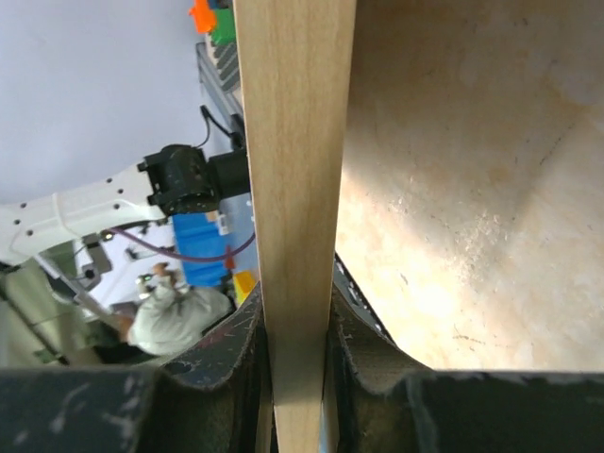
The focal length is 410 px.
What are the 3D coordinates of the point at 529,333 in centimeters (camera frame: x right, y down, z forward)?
(12.4, 5.8, 21.7)

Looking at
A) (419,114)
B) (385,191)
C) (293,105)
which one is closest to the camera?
(293,105)

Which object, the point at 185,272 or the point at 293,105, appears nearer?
the point at 293,105

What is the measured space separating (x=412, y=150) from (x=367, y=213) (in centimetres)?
9.3

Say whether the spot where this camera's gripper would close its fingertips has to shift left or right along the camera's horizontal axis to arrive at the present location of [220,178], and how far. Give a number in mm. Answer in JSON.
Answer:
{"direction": "left", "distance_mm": 110}

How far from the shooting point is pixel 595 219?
0.17 m

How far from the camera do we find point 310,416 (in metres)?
0.13

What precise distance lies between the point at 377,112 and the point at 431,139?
0.06 metres

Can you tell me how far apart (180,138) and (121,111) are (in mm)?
130

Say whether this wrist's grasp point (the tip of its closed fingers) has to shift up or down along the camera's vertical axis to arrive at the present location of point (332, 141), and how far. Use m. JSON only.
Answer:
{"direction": "up", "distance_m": 0.037}

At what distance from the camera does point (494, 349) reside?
9.74 inches

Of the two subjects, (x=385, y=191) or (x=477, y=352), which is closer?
(x=477, y=352)

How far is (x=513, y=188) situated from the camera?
19.7 cm

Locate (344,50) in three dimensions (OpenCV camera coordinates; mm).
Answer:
(7, -27, 63)

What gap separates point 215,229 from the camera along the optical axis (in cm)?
102.3

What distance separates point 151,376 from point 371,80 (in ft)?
0.92

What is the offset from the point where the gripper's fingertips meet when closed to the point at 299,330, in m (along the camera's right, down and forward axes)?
(0.000, 0.004, -0.048)

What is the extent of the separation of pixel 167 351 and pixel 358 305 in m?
2.24

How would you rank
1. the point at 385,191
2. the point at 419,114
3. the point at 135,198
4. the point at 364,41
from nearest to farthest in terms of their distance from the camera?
the point at 419,114 < the point at 364,41 < the point at 385,191 < the point at 135,198

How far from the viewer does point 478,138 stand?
0.21m

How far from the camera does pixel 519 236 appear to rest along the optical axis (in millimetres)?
203

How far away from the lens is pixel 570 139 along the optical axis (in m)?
0.16

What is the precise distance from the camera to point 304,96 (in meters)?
0.07

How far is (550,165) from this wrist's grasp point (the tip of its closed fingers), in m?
0.12

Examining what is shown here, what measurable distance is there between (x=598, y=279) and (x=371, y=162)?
0.580 feet

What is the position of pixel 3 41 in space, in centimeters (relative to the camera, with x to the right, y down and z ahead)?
(-44.4, -27.6, 61.2)

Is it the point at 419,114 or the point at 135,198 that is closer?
the point at 419,114
